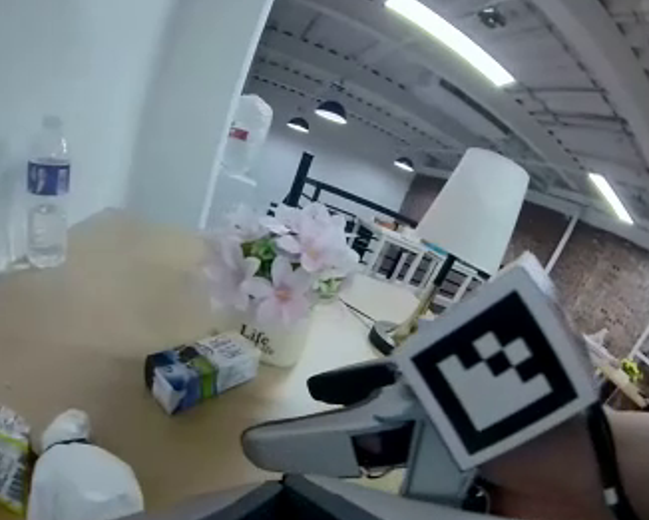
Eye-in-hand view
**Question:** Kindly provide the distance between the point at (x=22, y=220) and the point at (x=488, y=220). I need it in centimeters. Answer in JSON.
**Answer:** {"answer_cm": 71.1}

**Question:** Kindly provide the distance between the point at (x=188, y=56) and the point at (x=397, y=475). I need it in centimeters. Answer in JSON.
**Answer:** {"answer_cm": 119.4}

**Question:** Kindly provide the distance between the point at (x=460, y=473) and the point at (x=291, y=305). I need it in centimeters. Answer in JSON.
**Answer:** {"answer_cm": 21.1}

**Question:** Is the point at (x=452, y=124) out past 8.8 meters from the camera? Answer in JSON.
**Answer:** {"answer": false}

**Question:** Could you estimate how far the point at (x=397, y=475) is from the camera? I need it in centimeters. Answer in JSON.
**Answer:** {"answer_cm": 26.6}

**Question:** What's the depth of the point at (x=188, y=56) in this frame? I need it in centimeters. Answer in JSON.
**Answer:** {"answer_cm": 86.7}

